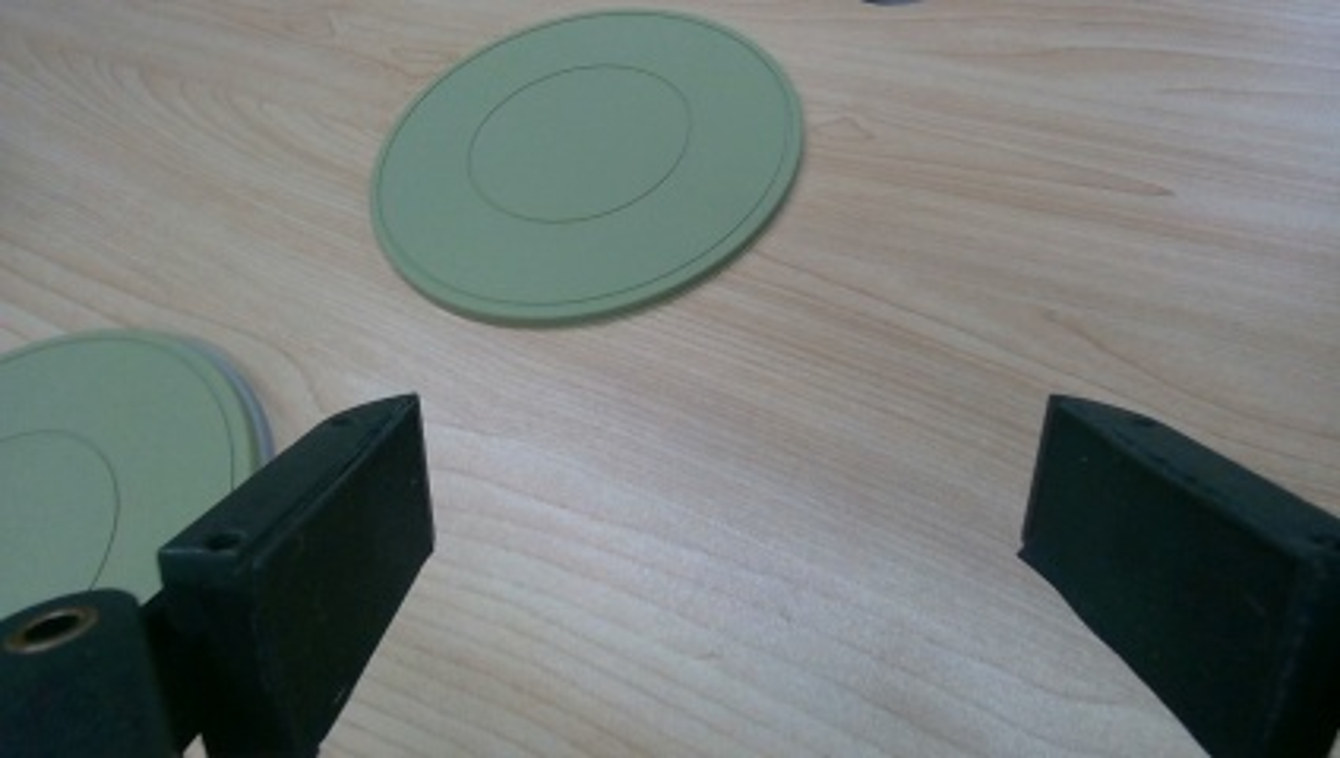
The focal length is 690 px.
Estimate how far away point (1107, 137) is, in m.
0.224
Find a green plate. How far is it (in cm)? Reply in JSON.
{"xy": [589, 165], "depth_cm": 25.0}
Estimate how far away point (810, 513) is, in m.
0.176
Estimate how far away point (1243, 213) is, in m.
0.202
